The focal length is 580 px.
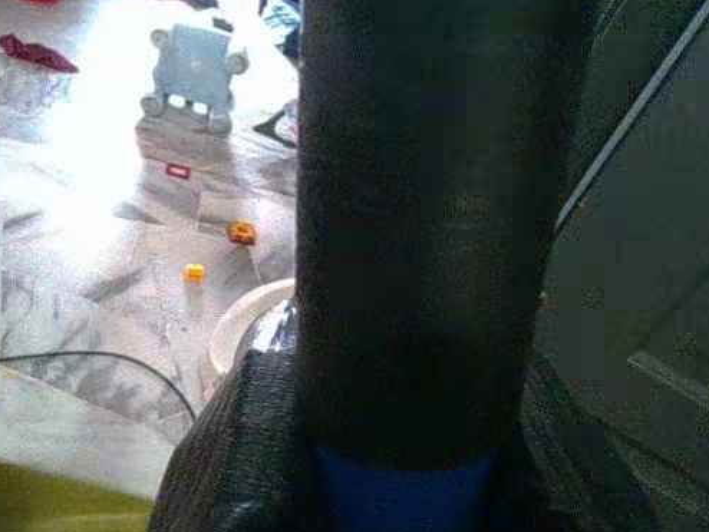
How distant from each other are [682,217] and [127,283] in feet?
3.484

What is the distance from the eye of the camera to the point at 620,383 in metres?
0.551

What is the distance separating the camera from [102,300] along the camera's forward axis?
1156 millimetres

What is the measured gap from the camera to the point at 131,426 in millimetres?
947

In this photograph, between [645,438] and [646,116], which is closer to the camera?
[646,116]

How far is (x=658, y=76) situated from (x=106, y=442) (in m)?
0.884

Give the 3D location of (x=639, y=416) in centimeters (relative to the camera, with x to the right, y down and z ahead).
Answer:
(26.8, 14.3, 55.6)

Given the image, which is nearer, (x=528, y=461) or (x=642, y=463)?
(x=528, y=461)

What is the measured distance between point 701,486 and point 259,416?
62.9 centimetres

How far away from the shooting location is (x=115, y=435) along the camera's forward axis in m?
0.922

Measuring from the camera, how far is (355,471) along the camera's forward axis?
0.197 ft

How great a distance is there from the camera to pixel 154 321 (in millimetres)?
1164

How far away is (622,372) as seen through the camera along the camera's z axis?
1.793ft

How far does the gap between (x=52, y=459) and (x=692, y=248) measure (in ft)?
2.865

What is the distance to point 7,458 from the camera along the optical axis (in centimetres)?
82.6

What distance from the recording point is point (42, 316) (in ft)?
3.484

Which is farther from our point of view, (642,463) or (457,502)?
(642,463)

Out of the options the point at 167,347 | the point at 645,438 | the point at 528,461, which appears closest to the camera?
the point at 528,461

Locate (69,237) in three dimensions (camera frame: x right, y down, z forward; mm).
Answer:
(-639, -64, 1272)

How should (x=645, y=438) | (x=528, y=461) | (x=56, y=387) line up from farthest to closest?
1. (x=56, y=387)
2. (x=645, y=438)
3. (x=528, y=461)

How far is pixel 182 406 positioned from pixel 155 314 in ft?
0.801

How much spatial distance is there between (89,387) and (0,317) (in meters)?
0.223

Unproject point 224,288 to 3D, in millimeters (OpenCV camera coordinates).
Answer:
(-304, 55, 1339)
